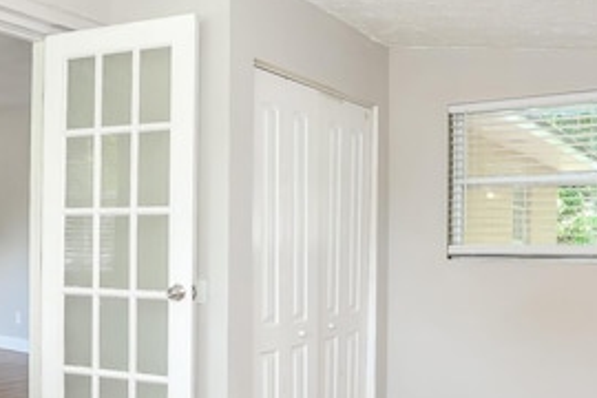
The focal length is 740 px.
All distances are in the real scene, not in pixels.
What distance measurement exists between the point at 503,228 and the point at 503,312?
0.46m

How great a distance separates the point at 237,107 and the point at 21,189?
534 centimetres

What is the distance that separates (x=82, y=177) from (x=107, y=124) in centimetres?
26

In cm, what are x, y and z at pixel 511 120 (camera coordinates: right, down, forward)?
(115, -42, 413)

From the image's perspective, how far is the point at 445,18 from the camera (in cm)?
361

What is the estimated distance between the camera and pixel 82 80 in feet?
10.7

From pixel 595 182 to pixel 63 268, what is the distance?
2.66 metres

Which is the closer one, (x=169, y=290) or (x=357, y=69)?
(x=169, y=290)

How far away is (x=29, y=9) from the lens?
301 centimetres

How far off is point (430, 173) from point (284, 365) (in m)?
1.49

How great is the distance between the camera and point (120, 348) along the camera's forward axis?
313 centimetres

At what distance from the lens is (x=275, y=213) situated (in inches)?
134

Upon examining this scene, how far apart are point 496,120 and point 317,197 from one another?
3.83 feet

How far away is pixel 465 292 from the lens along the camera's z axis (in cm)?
412

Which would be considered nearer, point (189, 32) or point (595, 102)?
point (189, 32)

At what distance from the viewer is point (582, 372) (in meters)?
3.78

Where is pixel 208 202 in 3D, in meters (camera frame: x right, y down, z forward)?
(-0.38, 0.02, 3.10)

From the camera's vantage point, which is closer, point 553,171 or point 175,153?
point 175,153

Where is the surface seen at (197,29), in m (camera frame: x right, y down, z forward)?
(-0.42, -0.69, 3.05)

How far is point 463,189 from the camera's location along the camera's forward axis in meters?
4.25

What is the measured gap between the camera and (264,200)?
334 centimetres
